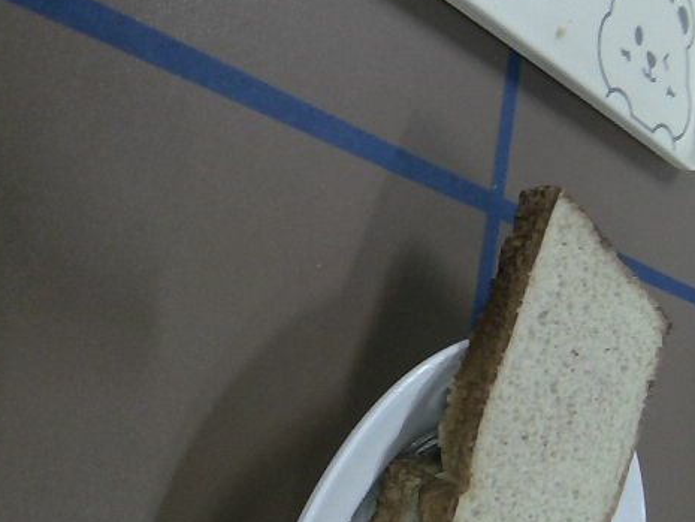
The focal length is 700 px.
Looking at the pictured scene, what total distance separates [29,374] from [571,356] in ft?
0.598

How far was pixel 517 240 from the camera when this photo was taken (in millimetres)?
243

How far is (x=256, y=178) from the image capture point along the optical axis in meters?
0.221

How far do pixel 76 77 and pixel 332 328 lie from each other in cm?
11.5

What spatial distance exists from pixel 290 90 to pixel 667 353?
31.1cm

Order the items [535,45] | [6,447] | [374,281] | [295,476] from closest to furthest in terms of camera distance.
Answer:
1. [6,447]
2. [295,476]
3. [374,281]
4. [535,45]

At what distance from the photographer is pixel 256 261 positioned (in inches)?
8.72

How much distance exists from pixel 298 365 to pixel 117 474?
0.067 meters

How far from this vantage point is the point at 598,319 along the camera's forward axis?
268mm

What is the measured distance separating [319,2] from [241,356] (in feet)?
0.403

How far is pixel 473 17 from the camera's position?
0.285 metres

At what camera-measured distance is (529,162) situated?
12.80 inches

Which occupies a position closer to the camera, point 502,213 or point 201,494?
point 201,494

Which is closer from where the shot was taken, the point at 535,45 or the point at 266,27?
the point at 266,27

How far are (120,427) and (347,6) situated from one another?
6.30 inches

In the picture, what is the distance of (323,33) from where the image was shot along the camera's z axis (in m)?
0.240

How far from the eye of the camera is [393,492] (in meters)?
0.228

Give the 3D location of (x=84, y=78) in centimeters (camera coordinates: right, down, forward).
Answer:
(-7.0, -4.8, 18.4)

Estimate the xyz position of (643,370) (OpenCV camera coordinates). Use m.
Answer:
(0.123, 0.045, 0.291)

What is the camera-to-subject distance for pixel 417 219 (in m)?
0.273

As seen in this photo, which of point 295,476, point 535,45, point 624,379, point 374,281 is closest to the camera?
point 295,476

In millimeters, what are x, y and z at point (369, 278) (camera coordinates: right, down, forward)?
(8, 7, 255)
